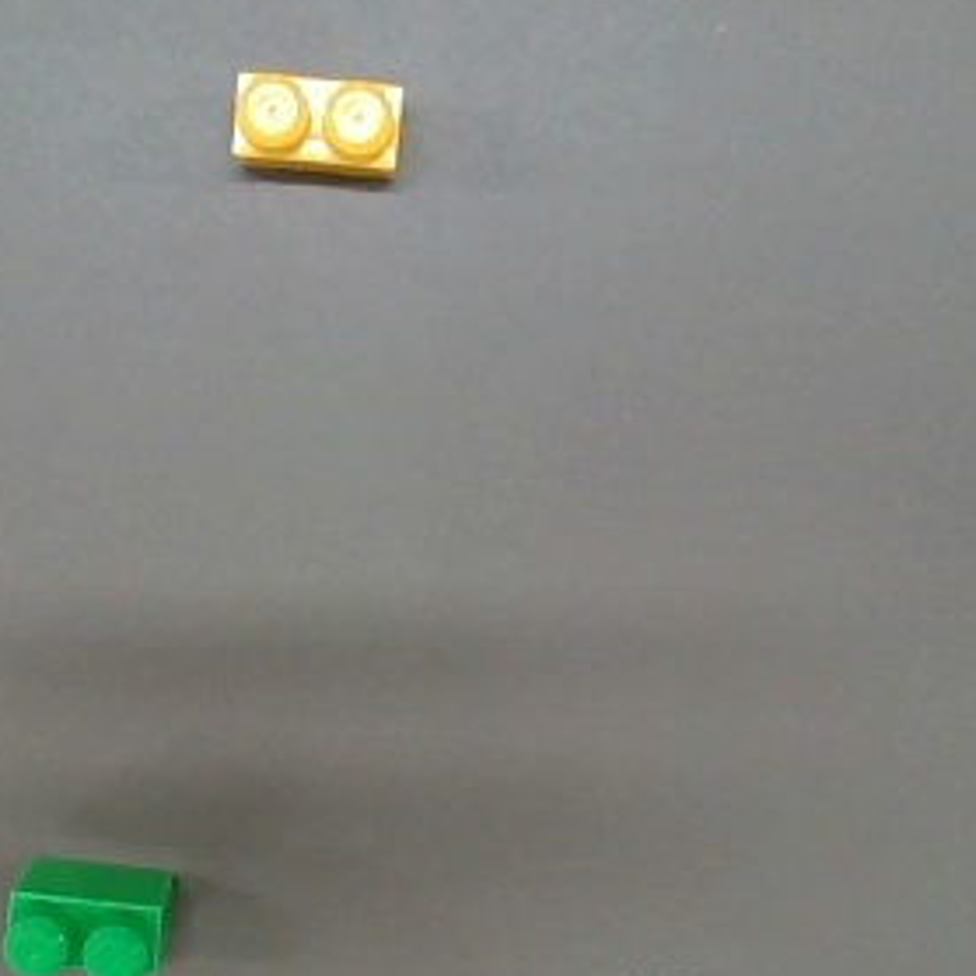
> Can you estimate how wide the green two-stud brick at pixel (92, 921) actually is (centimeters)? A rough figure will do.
Probably around 6 centimeters.
